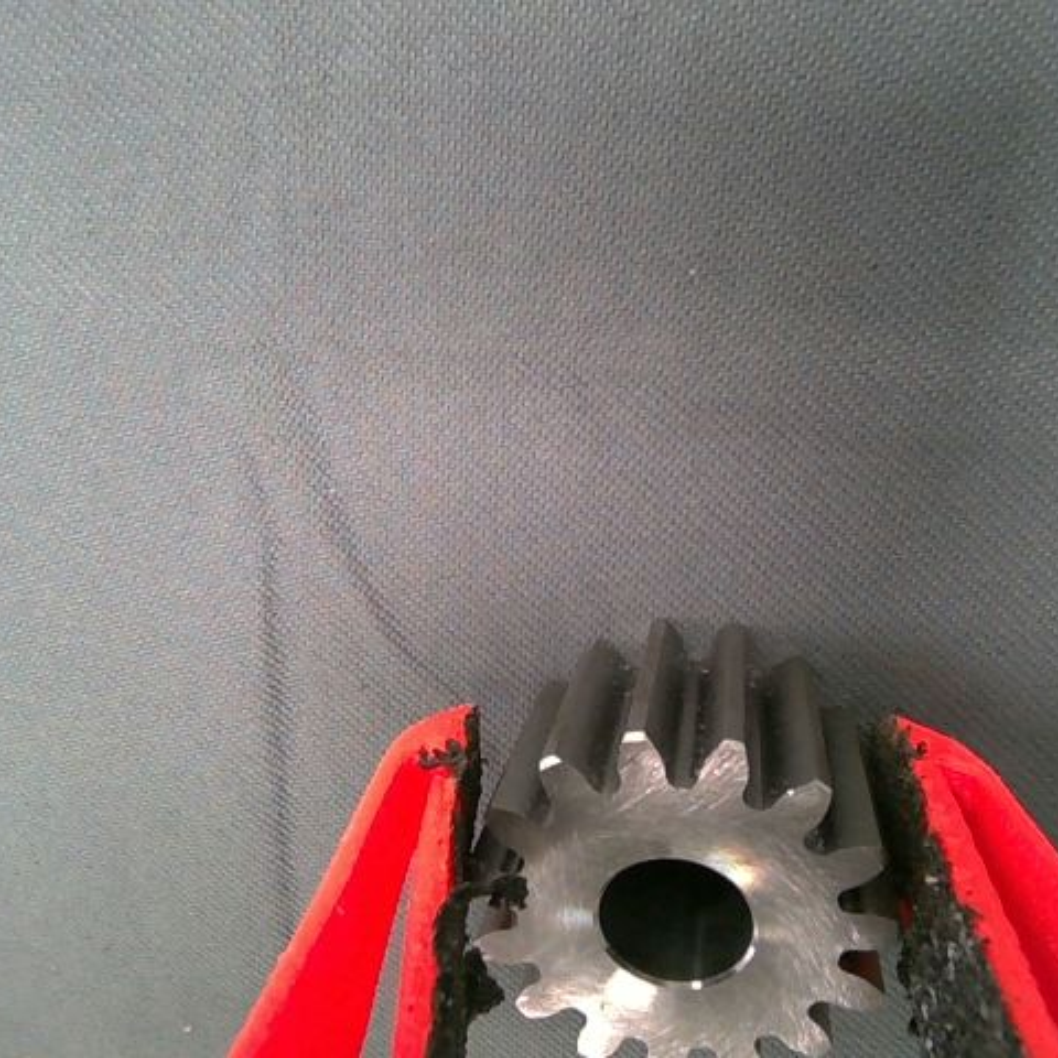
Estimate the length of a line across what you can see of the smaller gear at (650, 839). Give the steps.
Actual size ≈ 3.6 cm
Endpoints: (490, 839), (878, 839)
Size in the image = 878 - 490 = 388 px
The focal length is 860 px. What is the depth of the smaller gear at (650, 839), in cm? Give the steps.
Distance from the camera = focal length × actual size / size in the image = 860 × 3.6 / 388 = 8.0 cm
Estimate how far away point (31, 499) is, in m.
0.111
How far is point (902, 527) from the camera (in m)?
0.093
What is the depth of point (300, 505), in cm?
10.5
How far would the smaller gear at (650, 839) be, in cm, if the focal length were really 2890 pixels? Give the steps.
Distance from the camera = focal length × actual size / size in the image = 2890 × 3.6 / 388 = 26.8 cm
